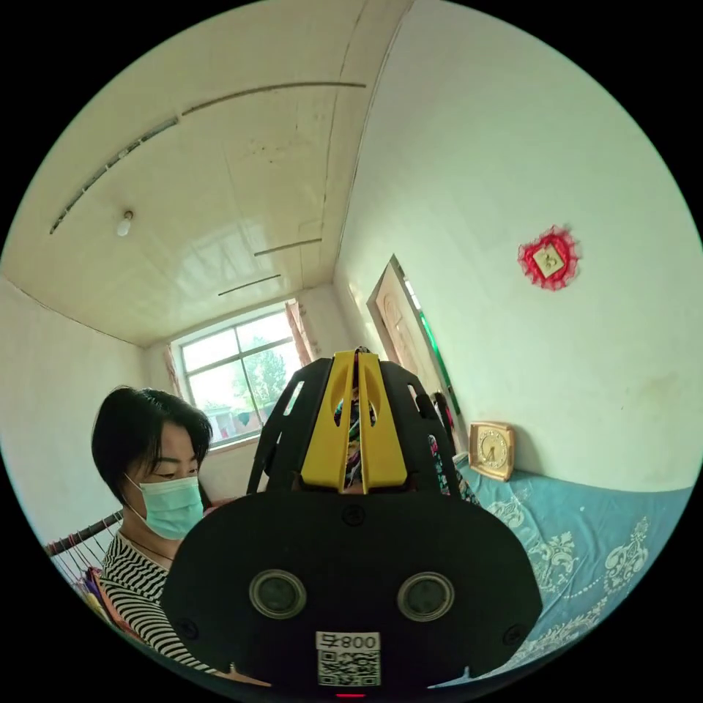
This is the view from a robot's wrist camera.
The actual distance between pixel (443, 406) and pixel (240, 457) is close to 11.8 feet.
From the camera's viewpoint, the farther of pixel (233, 343) and pixel (446, 415) is pixel (233, 343).
The distance from the camera to pixel (445, 364) is 5.9 feet.
Pixel (469, 253) appears at a camera distance of 3.8 feet.
From where the picture was taken, pixel (443, 406) is about 6.2 feet away.
